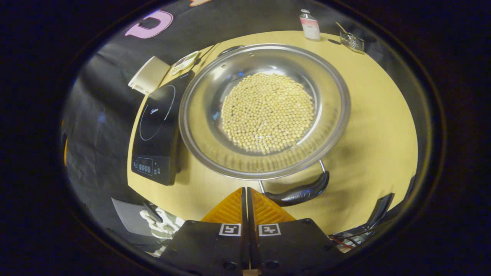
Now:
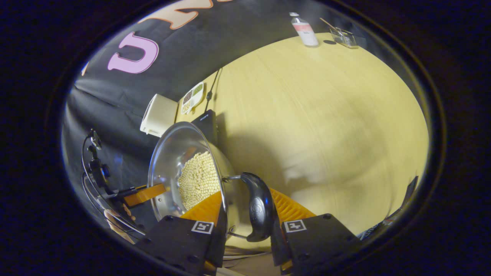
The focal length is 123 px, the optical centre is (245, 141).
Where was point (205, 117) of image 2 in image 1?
[184, 76]
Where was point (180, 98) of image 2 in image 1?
[174, 63]
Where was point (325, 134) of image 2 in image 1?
[285, 106]
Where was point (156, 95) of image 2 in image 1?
[153, 57]
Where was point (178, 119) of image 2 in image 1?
[165, 79]
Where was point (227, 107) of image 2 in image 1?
hidden
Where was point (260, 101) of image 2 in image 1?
hidden
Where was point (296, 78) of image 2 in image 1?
hidden
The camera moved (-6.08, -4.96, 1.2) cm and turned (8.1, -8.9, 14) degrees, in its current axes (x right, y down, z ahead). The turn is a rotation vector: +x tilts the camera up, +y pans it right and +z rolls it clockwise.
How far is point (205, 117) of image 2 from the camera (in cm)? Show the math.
In image 1: (184, 76)
Lens distortion: too large to triangulate
Depth ≈ 32.9 cm
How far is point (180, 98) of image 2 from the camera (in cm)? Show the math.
In image 1: (174, 63)
Lens distortion: too large to triangulate
Depth ≈ 57.3 cm
